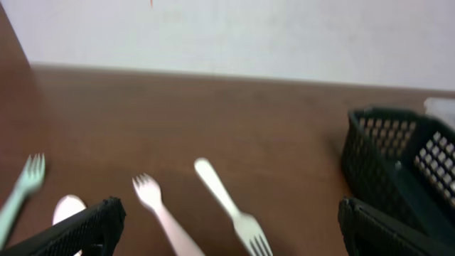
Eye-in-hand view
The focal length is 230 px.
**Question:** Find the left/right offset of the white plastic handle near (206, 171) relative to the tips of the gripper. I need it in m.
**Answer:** Left 0.032 meters

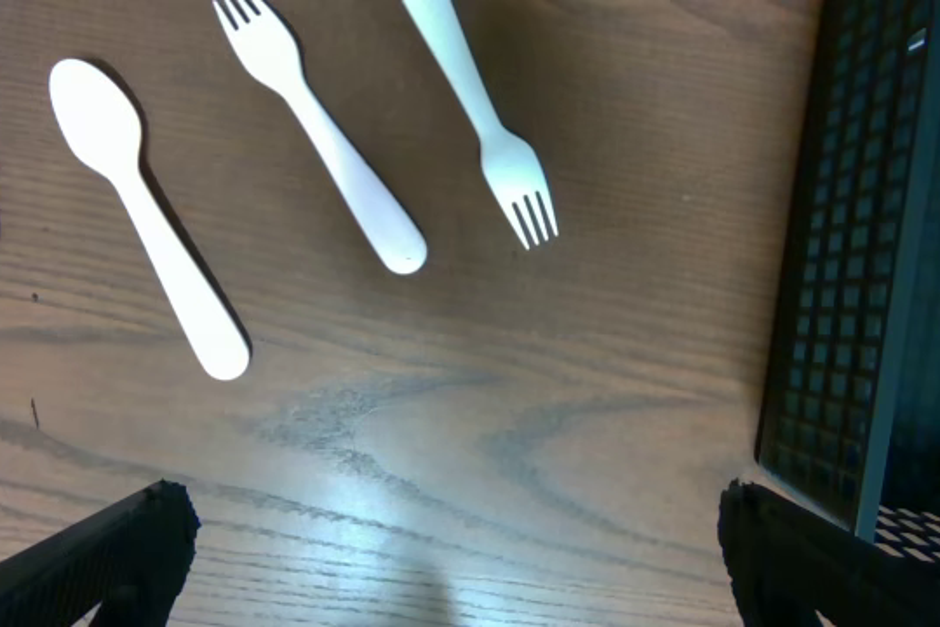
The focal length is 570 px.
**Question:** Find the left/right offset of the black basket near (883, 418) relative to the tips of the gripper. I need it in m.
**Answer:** Right 0.154 meters

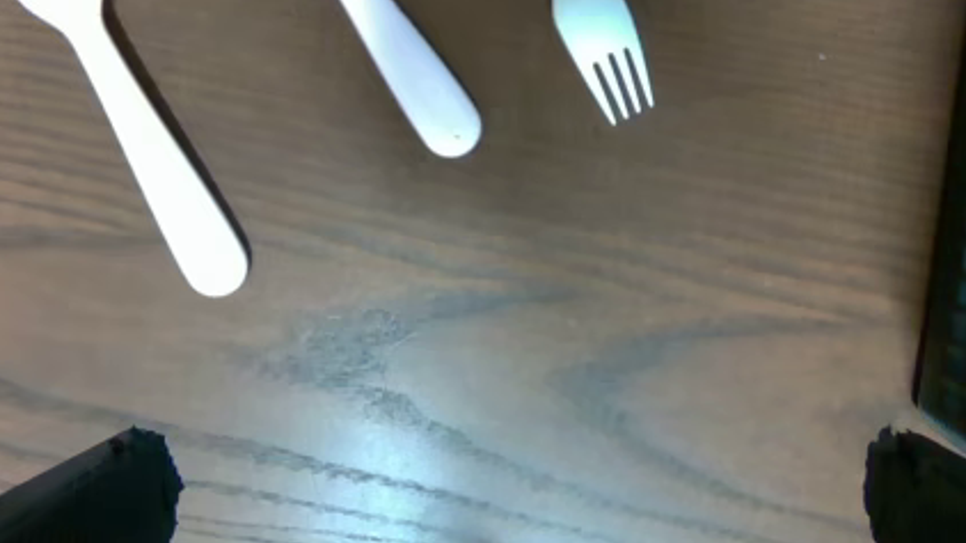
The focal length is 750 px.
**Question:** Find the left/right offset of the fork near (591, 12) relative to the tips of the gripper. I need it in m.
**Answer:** Right 0.028 meters

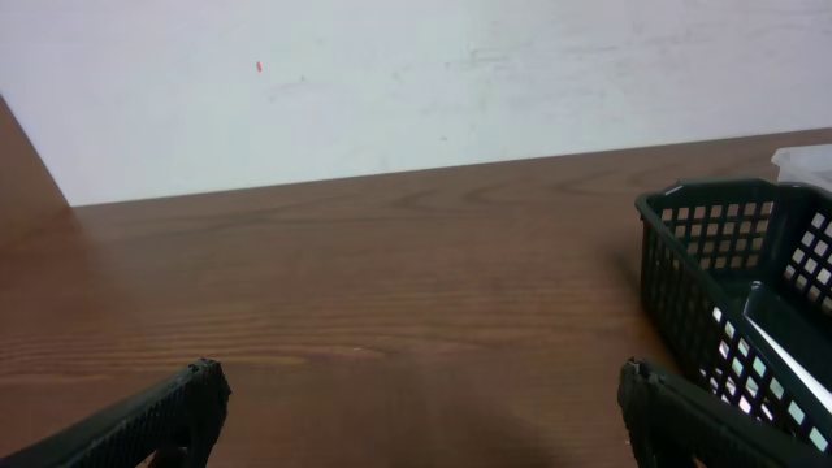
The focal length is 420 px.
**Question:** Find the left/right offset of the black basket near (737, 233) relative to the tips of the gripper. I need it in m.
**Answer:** Right 0.246 meters

